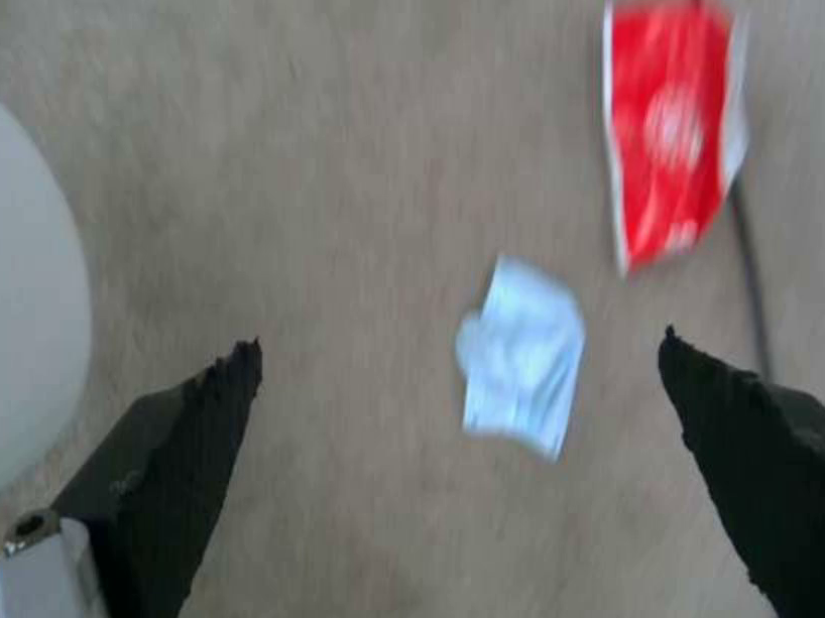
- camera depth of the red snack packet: 17 inches
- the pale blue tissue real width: 5 inches
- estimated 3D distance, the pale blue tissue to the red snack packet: 8 inches
